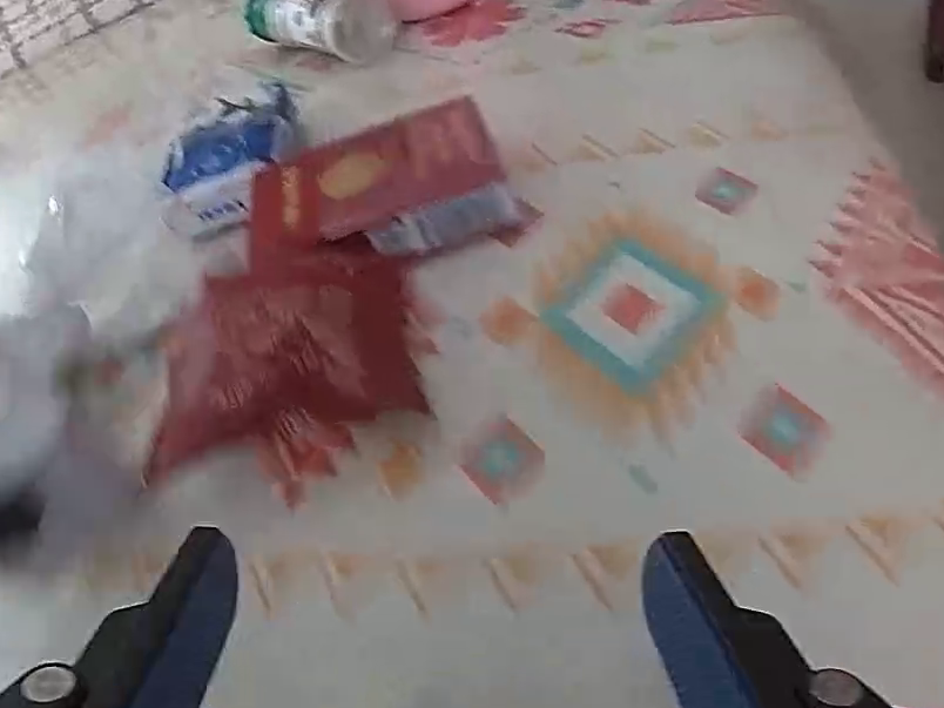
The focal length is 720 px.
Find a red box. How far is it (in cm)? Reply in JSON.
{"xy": [415, 183], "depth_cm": 22.3}
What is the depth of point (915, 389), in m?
0.153
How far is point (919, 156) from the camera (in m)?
1.170
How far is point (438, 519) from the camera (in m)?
0.173
